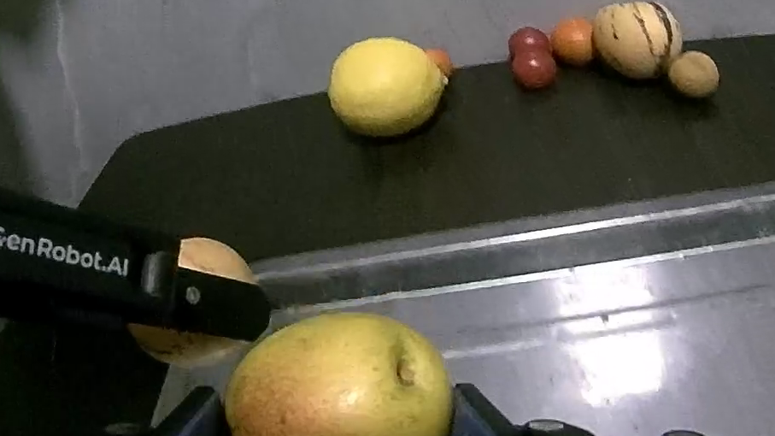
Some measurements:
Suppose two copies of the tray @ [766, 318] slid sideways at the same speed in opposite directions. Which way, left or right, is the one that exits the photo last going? left
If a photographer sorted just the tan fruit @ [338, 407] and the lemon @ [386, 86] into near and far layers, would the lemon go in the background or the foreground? the background
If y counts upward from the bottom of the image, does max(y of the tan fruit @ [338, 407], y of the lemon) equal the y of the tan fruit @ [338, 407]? no
